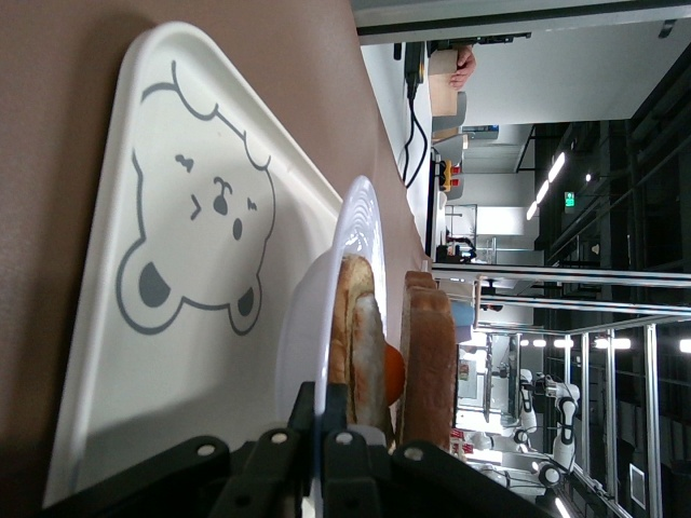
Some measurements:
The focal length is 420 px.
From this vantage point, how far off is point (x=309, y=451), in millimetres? around 130 mm
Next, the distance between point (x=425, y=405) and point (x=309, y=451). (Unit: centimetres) around 4.6 cm
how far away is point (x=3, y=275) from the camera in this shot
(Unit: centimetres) around 10.3 cm
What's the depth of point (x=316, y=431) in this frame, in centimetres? around 13.1 cm
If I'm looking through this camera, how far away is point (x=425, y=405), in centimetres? around 15.1 cm
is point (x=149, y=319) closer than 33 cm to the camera yes
